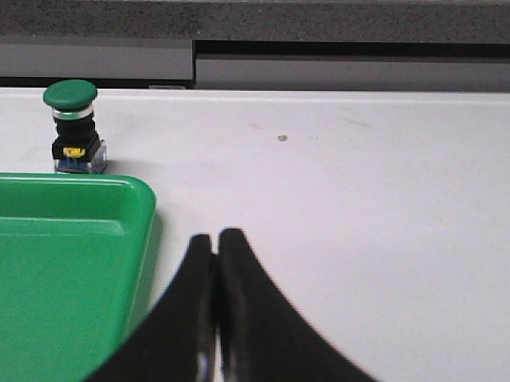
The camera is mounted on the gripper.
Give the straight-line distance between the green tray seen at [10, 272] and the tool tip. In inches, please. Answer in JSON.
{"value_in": 10.0}
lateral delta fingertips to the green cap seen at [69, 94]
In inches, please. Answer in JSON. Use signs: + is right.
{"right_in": -4.2}
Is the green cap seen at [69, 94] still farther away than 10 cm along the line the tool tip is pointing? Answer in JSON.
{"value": true}
